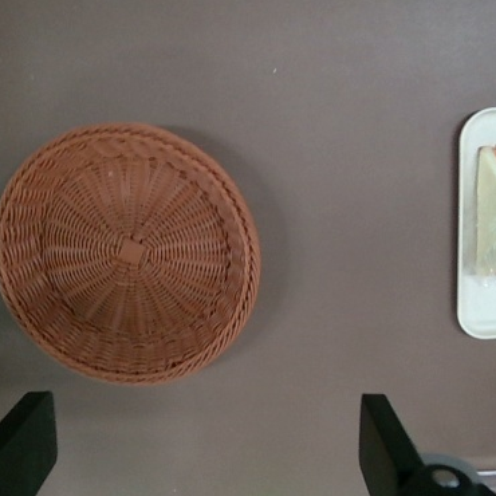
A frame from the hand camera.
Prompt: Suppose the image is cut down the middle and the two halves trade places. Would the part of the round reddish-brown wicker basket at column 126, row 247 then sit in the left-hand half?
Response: no

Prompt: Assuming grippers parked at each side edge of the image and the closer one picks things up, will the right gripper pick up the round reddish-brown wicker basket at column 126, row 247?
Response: no

